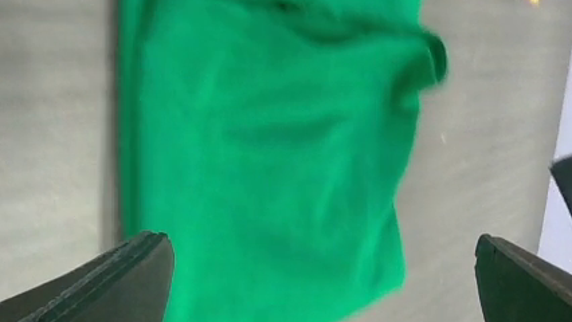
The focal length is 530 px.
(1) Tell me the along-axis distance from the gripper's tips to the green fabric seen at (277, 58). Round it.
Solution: 5 inches along the approach axis.
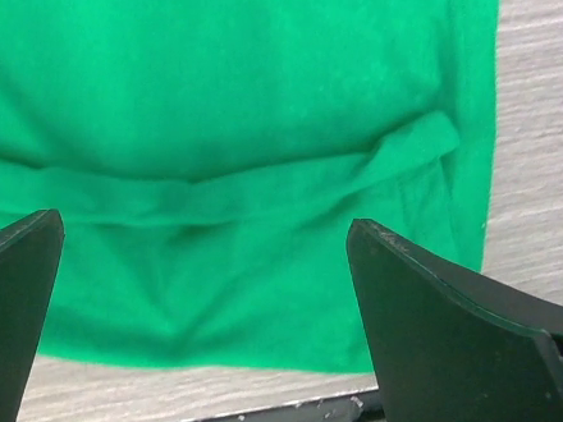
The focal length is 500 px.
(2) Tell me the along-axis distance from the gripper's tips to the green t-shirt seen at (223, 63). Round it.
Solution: 5 inches along the approach axis.
